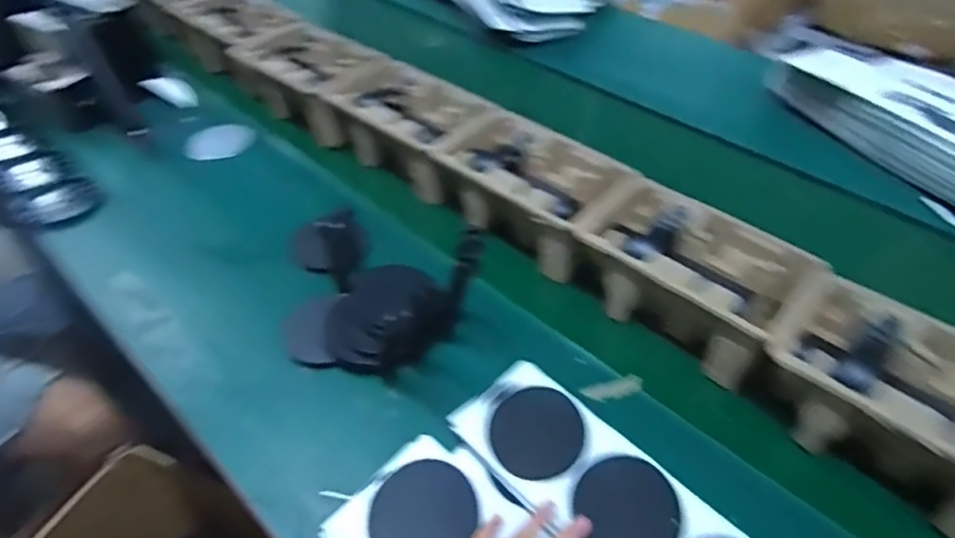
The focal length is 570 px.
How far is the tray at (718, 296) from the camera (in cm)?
64.0
